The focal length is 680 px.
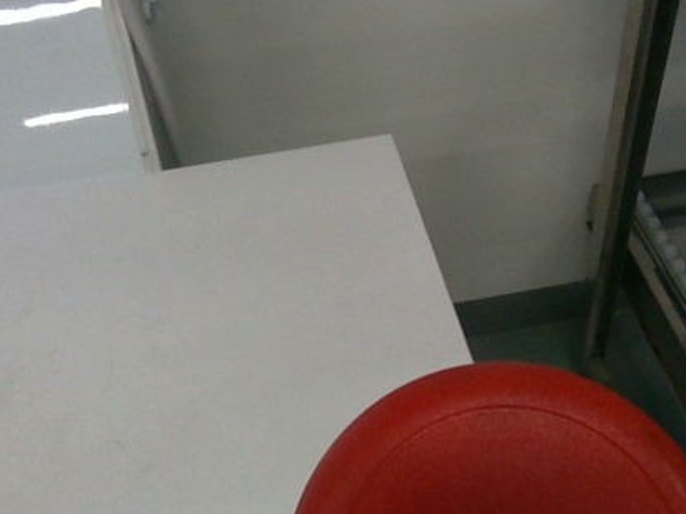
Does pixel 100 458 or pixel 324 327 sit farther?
pixel 324 327

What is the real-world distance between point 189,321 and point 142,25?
33.9 cm

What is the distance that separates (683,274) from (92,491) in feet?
3.283

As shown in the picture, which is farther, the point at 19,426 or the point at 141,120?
the point at 141,120

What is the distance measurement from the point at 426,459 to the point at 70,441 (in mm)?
470

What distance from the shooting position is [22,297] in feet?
2.004

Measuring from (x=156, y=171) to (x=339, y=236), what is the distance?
25.3cm

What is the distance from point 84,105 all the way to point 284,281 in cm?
32.4

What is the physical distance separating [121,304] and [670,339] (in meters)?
0.849

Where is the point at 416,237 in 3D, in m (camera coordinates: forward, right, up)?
(0.599, 0.066, 0.017)

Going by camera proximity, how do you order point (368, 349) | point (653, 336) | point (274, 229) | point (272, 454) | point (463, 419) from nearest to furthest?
point (463, 419) < point (272, 454) < point (368, 349) < point (274, 229) < point (653, 336)

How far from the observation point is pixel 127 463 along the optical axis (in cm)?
45.7

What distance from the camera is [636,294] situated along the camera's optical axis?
3.709 ft

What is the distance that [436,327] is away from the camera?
0.516 metres

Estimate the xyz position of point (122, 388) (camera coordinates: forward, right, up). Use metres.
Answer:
(0.511, -0.162, -0.098)

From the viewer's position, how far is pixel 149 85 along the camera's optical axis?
74.8 centimetres

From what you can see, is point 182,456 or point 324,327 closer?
point 182,456

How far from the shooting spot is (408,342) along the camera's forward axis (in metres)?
0.507

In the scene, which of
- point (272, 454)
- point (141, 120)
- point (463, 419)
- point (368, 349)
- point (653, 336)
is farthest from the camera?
point (653, 336)

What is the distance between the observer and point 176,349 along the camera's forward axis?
534 millimetres

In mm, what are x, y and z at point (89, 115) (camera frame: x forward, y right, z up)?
(746, -262, 146)

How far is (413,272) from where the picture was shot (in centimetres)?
56.9

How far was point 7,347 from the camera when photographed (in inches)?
22.16
